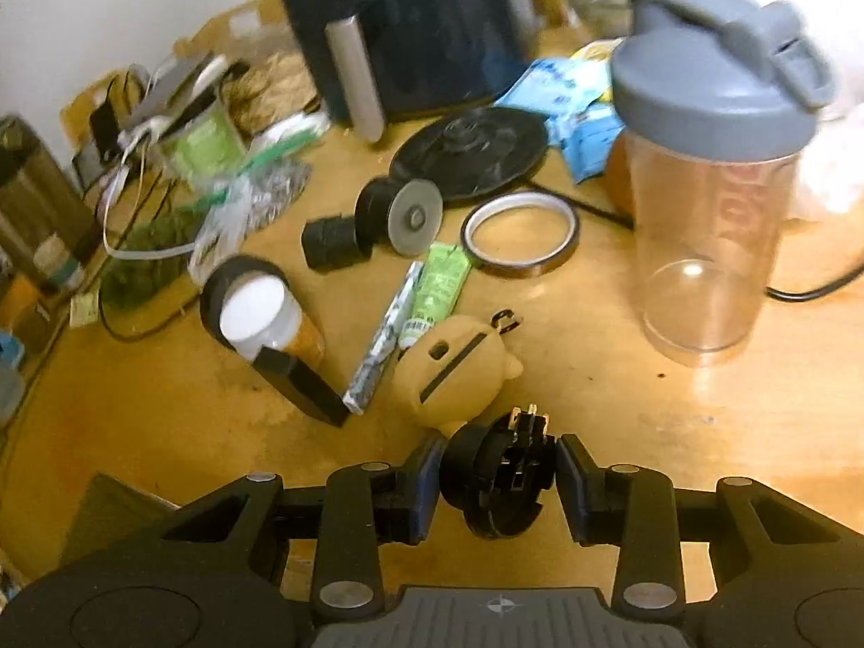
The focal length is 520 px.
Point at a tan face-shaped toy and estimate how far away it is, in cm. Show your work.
Position in the image: (461, 370)
Edges: (407, 418), (497, 329)
Span in pixels = √((497 − 407)² + (418 − 329)²) = 127 px
True span ≈ 7.0 cm
Distance = focal length × true span / span in pixels = 520 × 7.0 / 127 = 28.7 cm
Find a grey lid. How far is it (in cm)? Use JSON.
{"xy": [706, 100], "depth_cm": 15.0}
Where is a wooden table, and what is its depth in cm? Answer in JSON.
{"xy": [816, 394], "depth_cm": 25.4}
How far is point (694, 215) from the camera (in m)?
0.197
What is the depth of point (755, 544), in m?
0.068
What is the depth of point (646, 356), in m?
0.295
